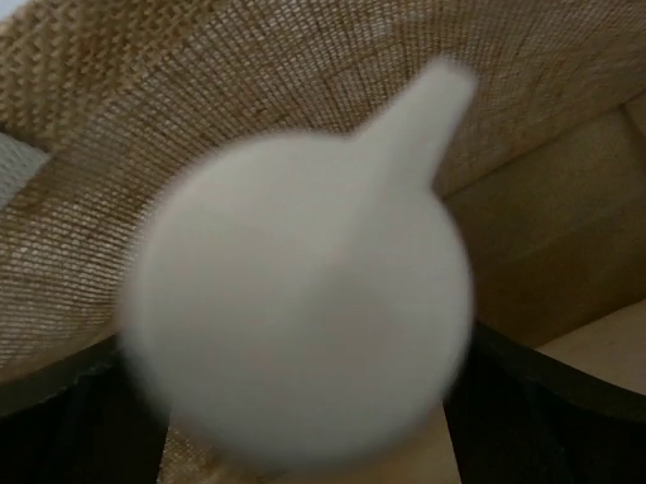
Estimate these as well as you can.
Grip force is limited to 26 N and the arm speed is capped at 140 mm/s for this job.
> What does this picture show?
A blurry, round white object with a tapered spout-like piece is seen up close between dark gripper fingers, above coarse woven brown fabric and smoother tan material.
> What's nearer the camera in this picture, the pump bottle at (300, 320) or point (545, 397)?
point (545, 397)
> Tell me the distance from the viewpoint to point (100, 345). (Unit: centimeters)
10.8
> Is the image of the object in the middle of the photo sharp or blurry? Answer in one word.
Blurry
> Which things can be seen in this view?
A round white object with a protruding spout, coarse brown woven fabric, smooth tan material, and dark gripper fingers.
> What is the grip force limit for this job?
26 N
